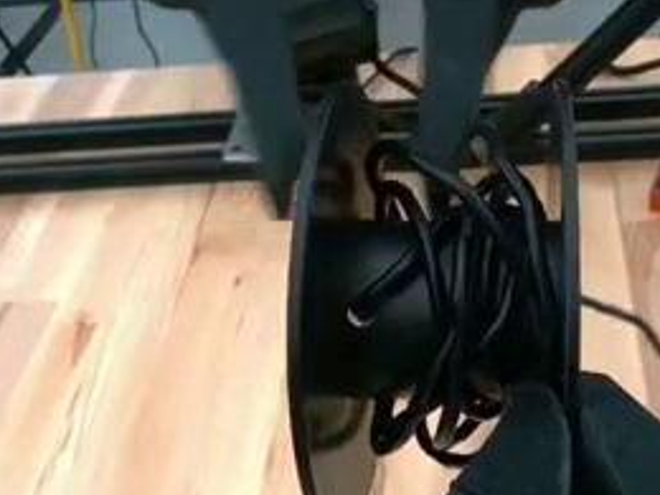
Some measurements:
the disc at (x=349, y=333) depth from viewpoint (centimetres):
12.9
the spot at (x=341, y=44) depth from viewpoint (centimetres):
59.5
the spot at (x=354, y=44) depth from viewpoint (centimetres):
60.1
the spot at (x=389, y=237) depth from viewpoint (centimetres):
13.3
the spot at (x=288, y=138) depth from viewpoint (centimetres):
13.0
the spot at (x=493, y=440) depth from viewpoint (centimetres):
8.2
